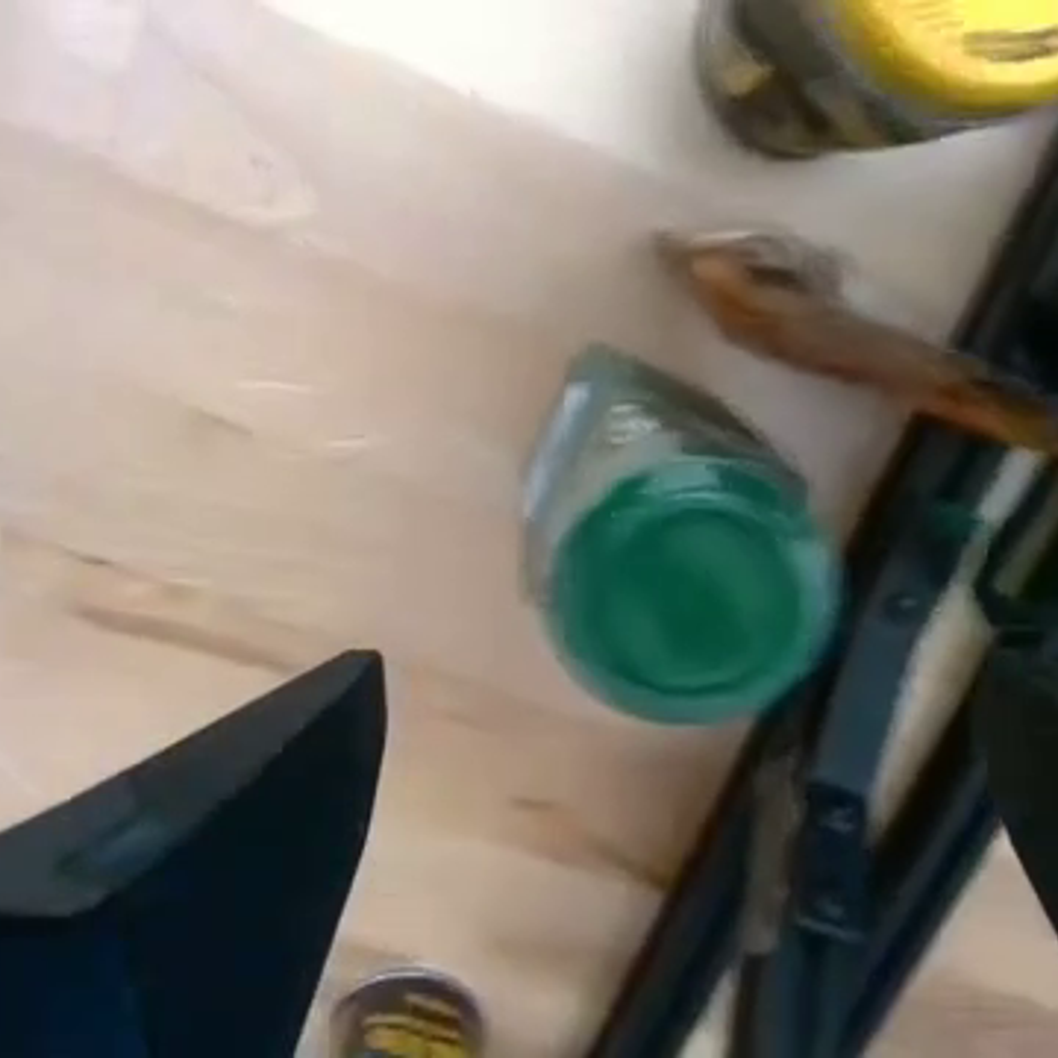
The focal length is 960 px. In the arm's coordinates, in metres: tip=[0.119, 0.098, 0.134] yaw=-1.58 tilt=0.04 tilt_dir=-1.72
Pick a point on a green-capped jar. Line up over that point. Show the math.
Green-capped jar: at (680, 577)
Spot straight below the gripper: (673, 568)
Gap right in the image ≈ 0.001 m
Gap up in the image ≈ -0.001 m
Image right, in the arm's axes = (cos(yaw), sin(yaw)) = (cos(-1.58), sin(-1.58)) = (-0.009, -1.000)
Image up, in the arm's axes = (-sin(yaw), cos(yaw)) = (1.000, -0.009)
Move = gap right * image right + gap up * image up = 0.001 * (-0.009, -1.000) + (-0.001) * (1.000, -0.009) = (-0.001, -0.001) m
Target = tip + move = (0.119, 0.098) + (-0.001, -0.001) = (0.118, 0.097) m
Distance to move = sqrt((-0.001)^2 + (-0.001)^2) = 0.001 m
Lined up already (within 0.02 m)? 0.001 < 0.02, so yes
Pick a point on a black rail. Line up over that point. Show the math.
Black rail: at (877, 703)
Spot straight below the gripper: (673, 568)
Gap right in the image ≈ 0.060 m
Gap up in the image ≈ -0.068 m
Image right, in the arm's axes = (cos(yaw), sin(yaw)) = (cos(-1.58), sin(-1.58)) = (-0.009, -1.000)
Image up, in the arm's axes = (-sin(yaw), cos(yaw)) = (1.000, -0.009)
Move = gap right * image right + gap up * image up = 0.060 * (-0.009, -1.000) + (-0.068) * (1.000, -0.009) = (-0.069, -0.059) m
Target = tip + move = (0.119, 0.098) + (-0.069, -0.059) = (0.050, 0.039) m
Distance to move = sqrt((-0.069)^2 + (-0.059)^2) = 0.091 m
Lined up already (within 0.02 m)? 0.091 >= 0.02, so no
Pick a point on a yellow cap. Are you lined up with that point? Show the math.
Yellow cap: at (921, 45)
Spot straight below the gripper: (673, 568)
Gap right in the image ≈ 0.032 m
Gap up in the image ≈ 0.071 m
Image right, in the arm's axes = (cos(yaw), sin(yaw)) = (cos(-1.58), sin(-1.58)) = (-0.009, -1.000)
Image up, in the arm's axes = (-sin(yaw), cos(yaw)) = (1.000, -0.009)
Move = gap right * image right + gap up * image up = 0.032 * (-0.009, -1.000) + 0.071 * (1.000, -0.009) = (0.071, -0.033) m
Target = tip + move = (0.119, 0.098) + (0.071, -0.033) = (0.190, 0.065) m
Distance to move = sqrt(0.071^2 + (-0.033)^2) = 0.078 m
Lined up (within 0.02 m)? 0.078 >= 0.02, so no
